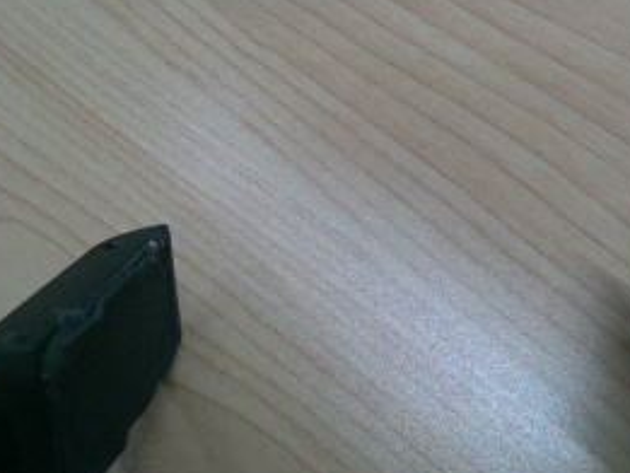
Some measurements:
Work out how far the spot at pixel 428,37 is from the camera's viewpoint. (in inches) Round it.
About 5 in from the camera.
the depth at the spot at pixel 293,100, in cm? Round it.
I'd estimate 13 cm.
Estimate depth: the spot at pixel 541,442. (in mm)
That's 89 mm.
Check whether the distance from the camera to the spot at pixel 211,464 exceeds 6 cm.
yes
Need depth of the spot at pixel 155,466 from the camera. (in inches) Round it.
It's 4 in away.
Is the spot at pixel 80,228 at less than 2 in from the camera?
no
